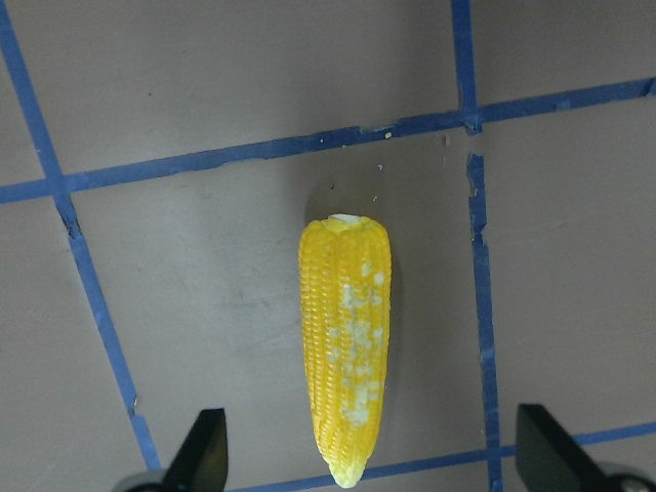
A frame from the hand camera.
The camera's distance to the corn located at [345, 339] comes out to 0.235 metres.
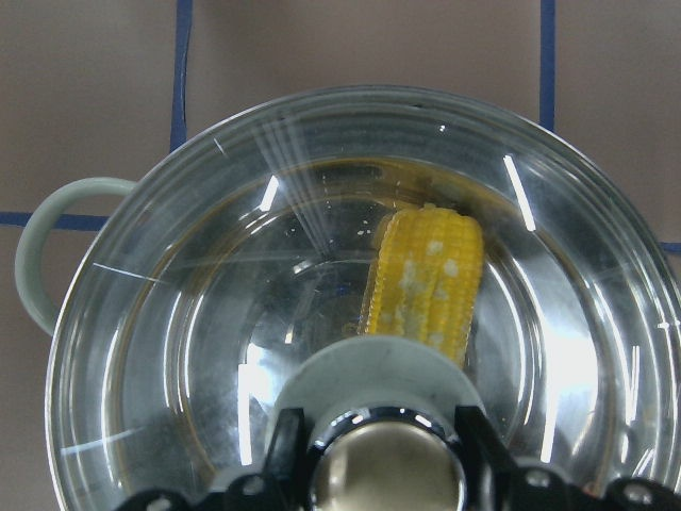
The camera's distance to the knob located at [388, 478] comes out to 0.124 metres.
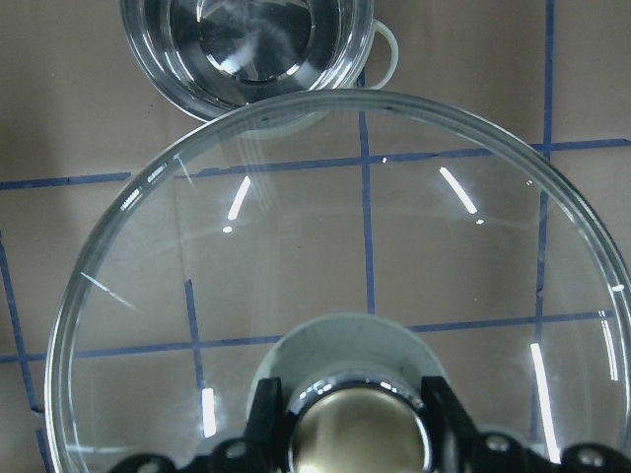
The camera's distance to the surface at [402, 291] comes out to 0.621 metres.
